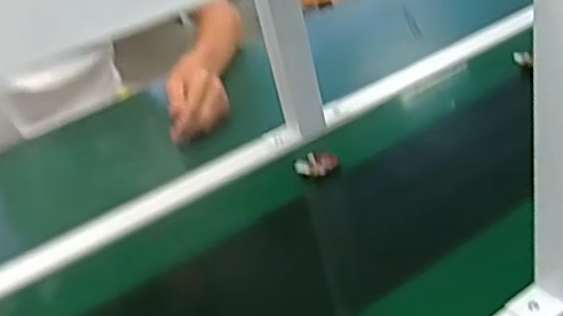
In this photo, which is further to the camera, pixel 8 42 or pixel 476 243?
pixel 476 243

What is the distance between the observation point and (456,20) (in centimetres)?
203.9

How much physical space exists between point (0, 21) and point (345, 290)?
83.5cm

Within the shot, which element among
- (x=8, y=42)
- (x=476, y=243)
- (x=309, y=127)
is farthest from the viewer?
(x=309, y=127)

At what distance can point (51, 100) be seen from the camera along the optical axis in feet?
3.792

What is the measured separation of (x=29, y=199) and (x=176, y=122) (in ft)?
1.118

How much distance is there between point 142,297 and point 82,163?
0.230 m

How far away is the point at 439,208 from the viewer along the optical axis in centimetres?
108.5

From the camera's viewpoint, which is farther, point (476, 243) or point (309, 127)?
point (309, 127)

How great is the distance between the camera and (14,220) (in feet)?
3.777

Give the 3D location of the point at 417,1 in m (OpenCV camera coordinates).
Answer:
(0.419, -0.474, 2.171)

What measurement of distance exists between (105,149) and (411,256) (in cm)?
50.9

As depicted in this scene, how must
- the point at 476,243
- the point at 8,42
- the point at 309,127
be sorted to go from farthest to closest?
the point at 309,127 → the point at 476,243 → the point at 8,42

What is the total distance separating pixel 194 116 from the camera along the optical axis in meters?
0.944

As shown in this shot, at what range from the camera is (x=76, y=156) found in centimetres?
117.5

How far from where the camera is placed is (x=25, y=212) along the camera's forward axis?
1157 mm

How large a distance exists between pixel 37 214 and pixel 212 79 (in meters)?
0.384

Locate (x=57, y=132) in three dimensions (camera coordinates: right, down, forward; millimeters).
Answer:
(-332, -35, 1169)

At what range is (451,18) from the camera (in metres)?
2.049

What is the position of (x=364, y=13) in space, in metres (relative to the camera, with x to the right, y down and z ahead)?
(0.282, -0.480, 2.402)

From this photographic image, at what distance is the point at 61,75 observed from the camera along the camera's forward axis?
117.2 centimetres

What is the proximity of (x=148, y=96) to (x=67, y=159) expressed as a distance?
0.157 meters
